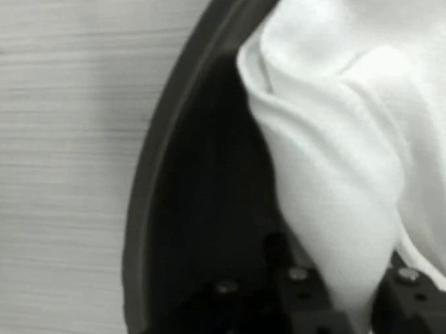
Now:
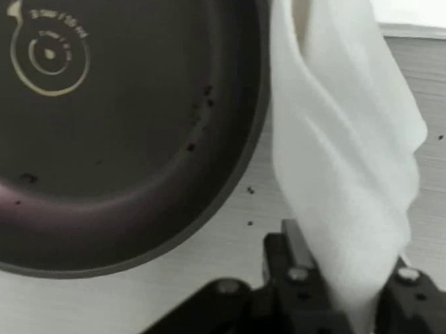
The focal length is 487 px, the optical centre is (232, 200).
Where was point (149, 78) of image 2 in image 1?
out of view
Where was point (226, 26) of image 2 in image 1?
out of view
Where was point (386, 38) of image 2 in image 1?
out of view
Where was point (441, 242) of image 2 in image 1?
out of view
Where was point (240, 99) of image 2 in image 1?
out of view
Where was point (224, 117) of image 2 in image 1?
out of view
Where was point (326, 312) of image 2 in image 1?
on the gripper
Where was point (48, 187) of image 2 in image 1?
out of view
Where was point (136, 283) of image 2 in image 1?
out of view
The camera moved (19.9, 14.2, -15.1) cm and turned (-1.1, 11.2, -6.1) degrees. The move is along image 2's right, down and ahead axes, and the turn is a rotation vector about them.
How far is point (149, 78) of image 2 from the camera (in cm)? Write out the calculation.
Same point in image 1: out of view, so can't triangulate
Depth by eye ≈ 35.3 cm
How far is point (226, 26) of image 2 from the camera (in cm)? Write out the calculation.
Same point in image 1: out of view, so can't triangulate
Depth by eye ≈ 33.2 cm
